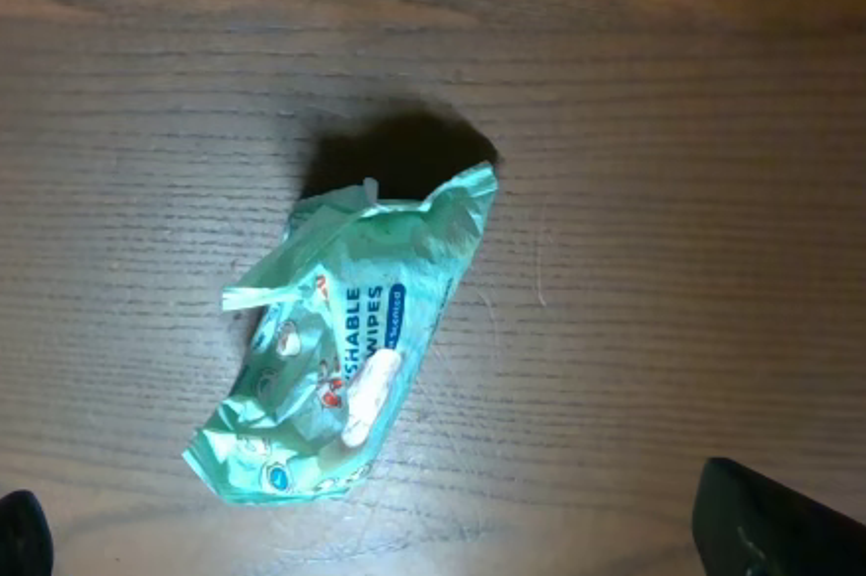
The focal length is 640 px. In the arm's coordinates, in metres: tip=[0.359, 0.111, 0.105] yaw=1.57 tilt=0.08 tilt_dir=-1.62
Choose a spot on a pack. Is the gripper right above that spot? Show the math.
Pack: at (342, 342)
Where the gripper would land: (375, 322)
Offset right in the picture ≈ -0.008 m
Offset up in the picture ≈ -0.005 m
Picture right, in the arm's axes = (cos(yaw), sin(yaw)) = (cos(1.57), sin(1.57)) = (0.001, 1.000)
Picture up, in the arm's axes = (-sin(yaw), cos(yaw)) = (-1.000, 0.001)
Move = offset right * picture right + offset up * picture up = -0.008 * (0.001, 1.000) + (-0.005) * (-1.000, 0.001) = (0.005, -0.008) m
Target = tip + move = (0.359, 0.111) + (0.005, -0.008) = (0.364, 0.103) m
Distance to move = sqrt(0.005^2 + (-0.008)^2) = 0.009 m
Lined up (within 0.02 m)? 0.009 < 0.02, so yes
